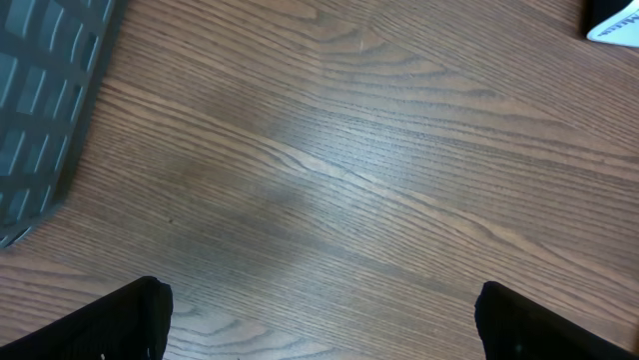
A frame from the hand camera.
What is the distance between the camera and the spot at pixel (574, 250)?
Answer:
33.3 centimetres from the camera.
Give me the depth of the spot at pixel (164, 207).
Answer:
That's 27.8 centimetres.
For this image, is the spot at pixel (503, 260) less than 10 centimetres away from the camera?
Answer:
no
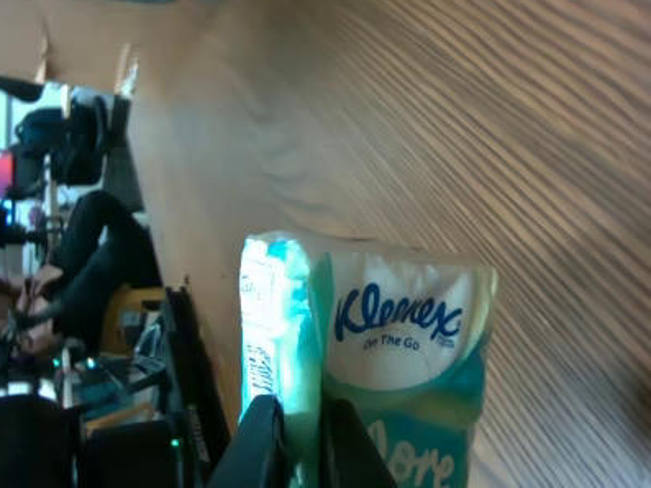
What is the distance between the camera and the spot at pixel (172, 485)?
Answer:
35.4 centimetres from the camera.
Give me the depth of the spot at pixel (368, 428).
Answer:
That's 10.3 centimetres.
For this image, is the spot at pixel (351, 374) less than 20 centimetres away from the camera?
Answer:
yes
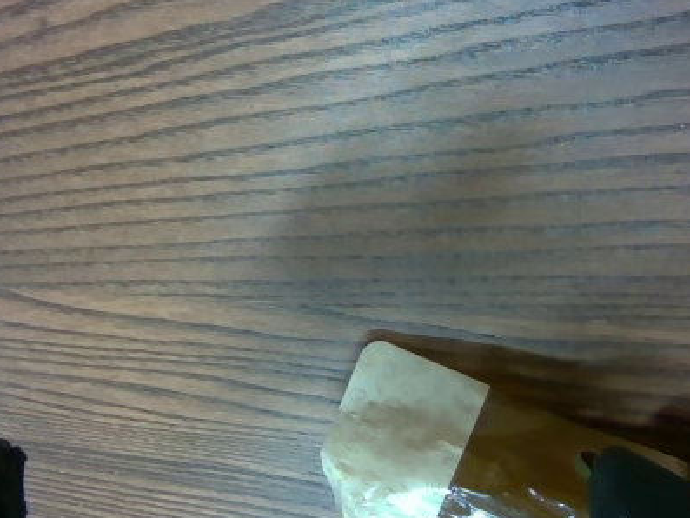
What is the distance between the camera and the spot at pixel (663, 339)?
Answer:
17.9 centimetres from the camera.
Give me the depth of the spot at pixel (317, 30).
Answer:
That's 17.6 centimetres.
For this image, is the spot at pixel (680, 209) less than 38 centimetres away from the camera?
Answer:
yes
